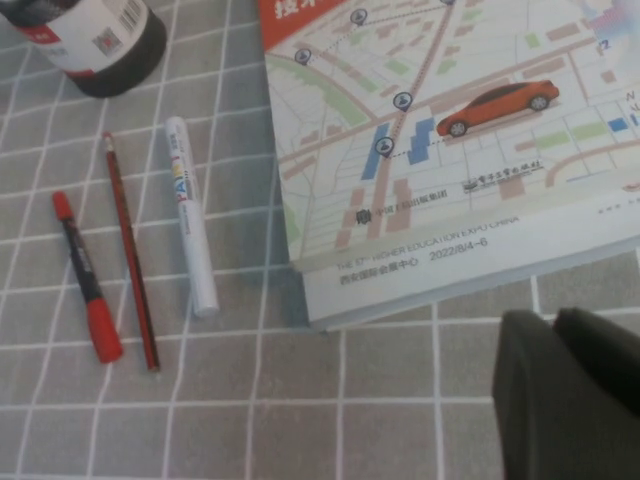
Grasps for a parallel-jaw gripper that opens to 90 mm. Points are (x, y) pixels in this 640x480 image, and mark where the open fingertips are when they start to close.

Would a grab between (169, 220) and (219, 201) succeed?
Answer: Yes

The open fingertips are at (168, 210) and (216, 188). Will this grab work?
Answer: Yes

